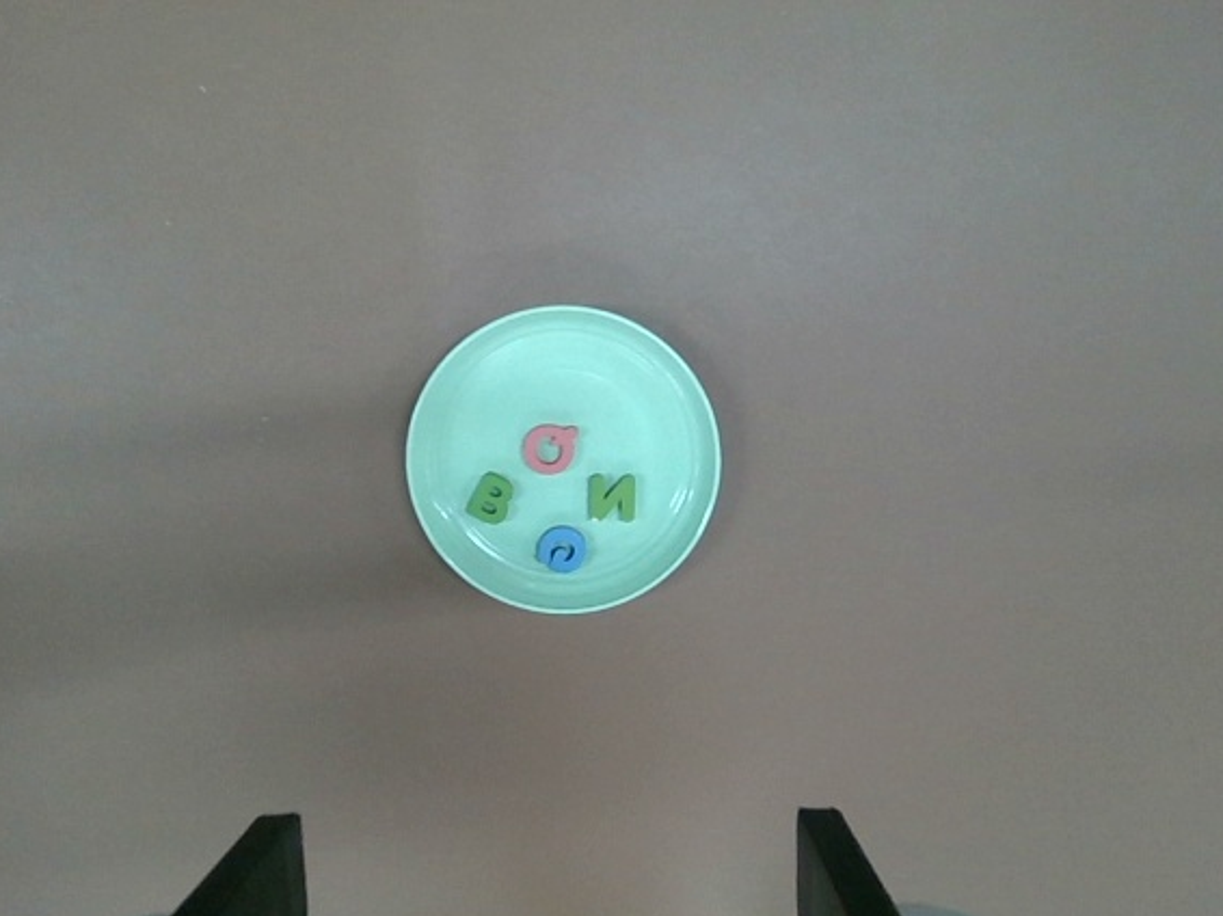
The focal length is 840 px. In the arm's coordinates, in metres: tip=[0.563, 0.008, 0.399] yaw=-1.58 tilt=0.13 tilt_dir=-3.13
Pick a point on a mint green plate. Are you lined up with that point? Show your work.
Mint green plate: pixel (580, 368)
Spot straight below the gripper: (580, 463)
Error right in the picture ≈ 0.000 m
Error up in the picture ≈ 0.062 m
Picture right, in the arm's axes = (cos(yaw), sin(yaw)) = (cos(-1.58), sin(-1.58)) = (-0.009, -1.000)
Picture up, in the arm's axes = (-sin(yaw), cos(yaw)) = (1.000, -0.009)
Move = error right × picture right + error up × picture up = 0.000 × (-0.009, -1.000) + 0.062 × (1.000, -0.009) = (0.062, -0.001) m
New position = tip + move = (0.563, 0.008) + (0.062, -0.001) = (0.625, 0.007) m
Length of the move = √(0.062² + (-0.001)²) = 0.062 m
Lined up (within 0.02 m)? 0.062 ≥ 0.02, so no
